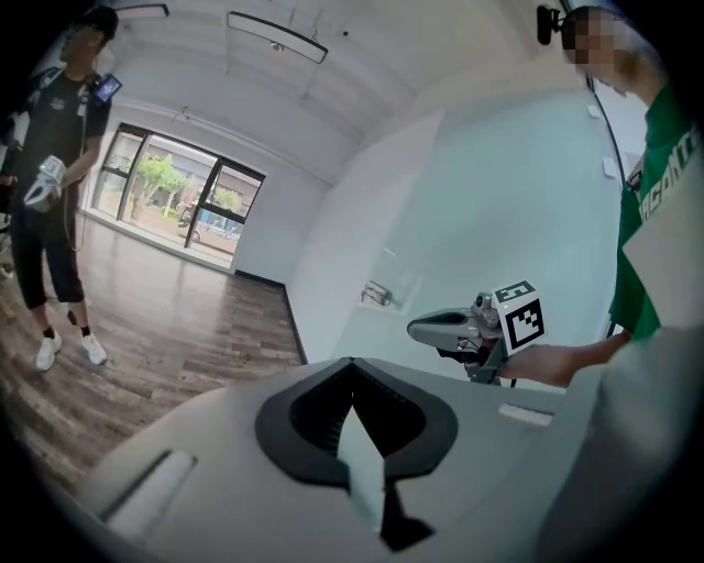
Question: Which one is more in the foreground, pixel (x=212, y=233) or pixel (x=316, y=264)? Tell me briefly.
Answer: The nearer one is pixel (x=316, y=264).

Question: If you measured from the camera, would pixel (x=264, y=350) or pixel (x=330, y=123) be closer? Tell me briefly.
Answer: Pixel (x=264, y=350) is closer to the camera.

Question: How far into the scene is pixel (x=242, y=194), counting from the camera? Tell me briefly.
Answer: About 2.36 metres from the camera.

